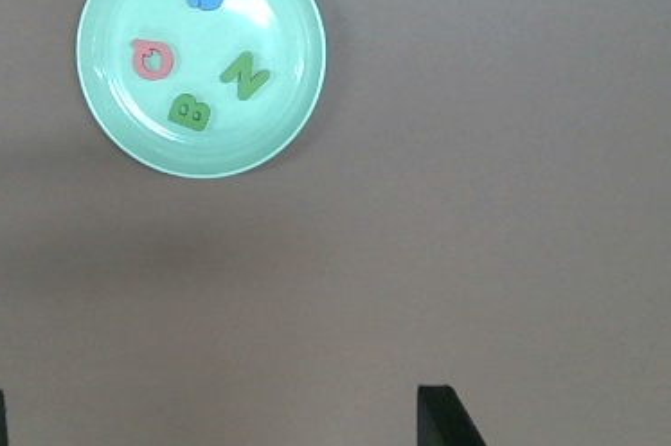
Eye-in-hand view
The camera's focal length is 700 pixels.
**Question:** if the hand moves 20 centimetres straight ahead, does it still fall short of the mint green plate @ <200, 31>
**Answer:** Yep

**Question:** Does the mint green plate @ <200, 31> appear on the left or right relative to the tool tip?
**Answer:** Left

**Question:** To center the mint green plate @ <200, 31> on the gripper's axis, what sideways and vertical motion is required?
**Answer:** Left: 3.2 centimetres, up: 10.6 centimetres

